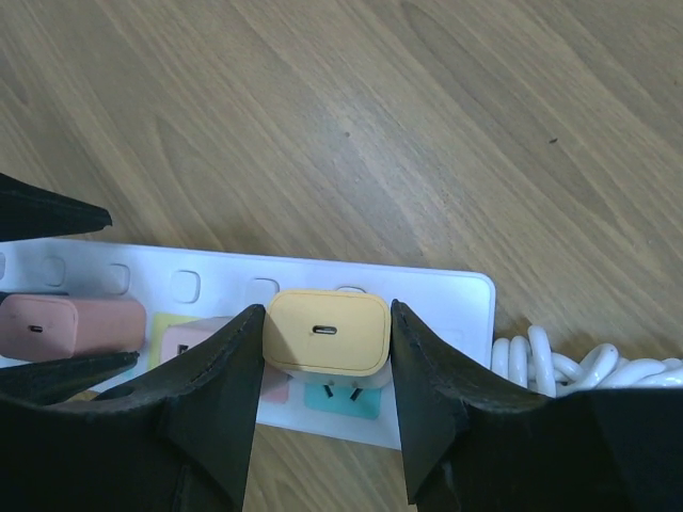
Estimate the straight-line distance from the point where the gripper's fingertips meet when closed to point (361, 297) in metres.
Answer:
0.02

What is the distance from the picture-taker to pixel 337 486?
216mm

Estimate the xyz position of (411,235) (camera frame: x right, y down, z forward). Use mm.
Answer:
(35, -12, 215)

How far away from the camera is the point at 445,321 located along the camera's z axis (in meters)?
0.17

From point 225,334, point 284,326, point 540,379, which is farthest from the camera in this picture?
point 540,379

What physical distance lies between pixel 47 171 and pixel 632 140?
1.100ft

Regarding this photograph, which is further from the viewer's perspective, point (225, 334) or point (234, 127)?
point (234, 127)

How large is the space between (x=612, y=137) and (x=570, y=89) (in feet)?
0.10

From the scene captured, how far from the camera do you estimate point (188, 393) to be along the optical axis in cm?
7.4

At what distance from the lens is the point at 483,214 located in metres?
0.21

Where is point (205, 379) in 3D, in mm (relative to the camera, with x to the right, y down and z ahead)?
(-27, 24, 83)

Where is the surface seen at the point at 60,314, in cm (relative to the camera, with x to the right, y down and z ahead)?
(-11.7, 2.3, 17.3)

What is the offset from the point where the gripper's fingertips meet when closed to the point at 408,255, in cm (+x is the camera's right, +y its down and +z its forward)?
(3.8, -2.1, 6.6)

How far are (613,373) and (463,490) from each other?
14.1cm

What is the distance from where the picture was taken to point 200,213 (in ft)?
0.80

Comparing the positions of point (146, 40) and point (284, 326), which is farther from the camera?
point (146, 40)

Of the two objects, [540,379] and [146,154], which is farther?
[146,154]

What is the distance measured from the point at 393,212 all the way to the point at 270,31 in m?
0.13

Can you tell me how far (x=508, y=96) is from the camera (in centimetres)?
20.8

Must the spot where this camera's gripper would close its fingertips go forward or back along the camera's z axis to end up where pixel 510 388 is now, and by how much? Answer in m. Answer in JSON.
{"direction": "back", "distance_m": 0.075}

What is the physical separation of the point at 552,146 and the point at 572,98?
0.082 feet

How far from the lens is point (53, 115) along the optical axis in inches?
10.72

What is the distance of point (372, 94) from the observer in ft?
0.73

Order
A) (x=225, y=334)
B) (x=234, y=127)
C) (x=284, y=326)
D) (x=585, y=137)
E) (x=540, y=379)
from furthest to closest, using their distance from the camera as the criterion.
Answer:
(x=234, y=127), (x=585, y=137), (x=540, y=379), (x=284, y=326), (x=225, y=334)

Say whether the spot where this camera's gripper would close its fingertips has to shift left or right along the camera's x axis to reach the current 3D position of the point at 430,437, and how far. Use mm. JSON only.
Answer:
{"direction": "right", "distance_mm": 21}

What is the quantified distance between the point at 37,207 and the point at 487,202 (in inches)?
8.18

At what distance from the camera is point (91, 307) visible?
0.591 ft
